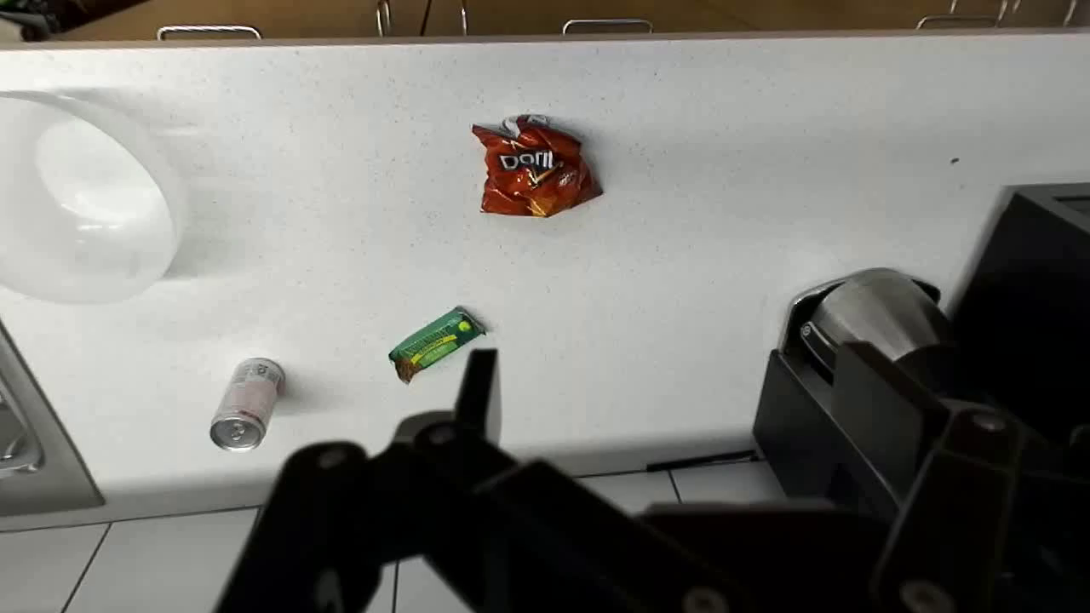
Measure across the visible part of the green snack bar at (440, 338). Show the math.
Real size: about 12.3 cm
Opposite edges: (394, 368), (475, 317)
Size in pixels = sqrt((475 - 394)^2 + (368 - 317)^2) = 96 px
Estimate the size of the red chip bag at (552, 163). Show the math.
Real size: about 10.6 cm
Opposite edges: (485, 171), (589, 160)
Size in pixels = sqrt((589 - 485)^2 + (171 - 160)^2) = 105 px
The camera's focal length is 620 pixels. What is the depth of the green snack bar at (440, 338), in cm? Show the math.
Distance from the camera = focal length * real size / size in pixels = 620 * 12.3 / 96 = 79.4 cm
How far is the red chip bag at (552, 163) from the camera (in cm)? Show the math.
Distance from the camera = focal length * real size / size in pixels = 620 * 10.6 / 105 = 62.6 cm
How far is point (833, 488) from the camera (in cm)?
74.0
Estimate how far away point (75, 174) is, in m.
0.61
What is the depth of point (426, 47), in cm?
58.8
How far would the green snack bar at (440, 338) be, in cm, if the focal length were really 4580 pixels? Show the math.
Distance from the camera = focal length * real size / size in pixels = 4580 * 12.3 / 96 = 586.8 cm
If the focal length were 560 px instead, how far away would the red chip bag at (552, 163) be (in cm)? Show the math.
Distance from the camera = focal length * real size / size in pixels = 560 * 10.6 / 105 = 56.5 cm
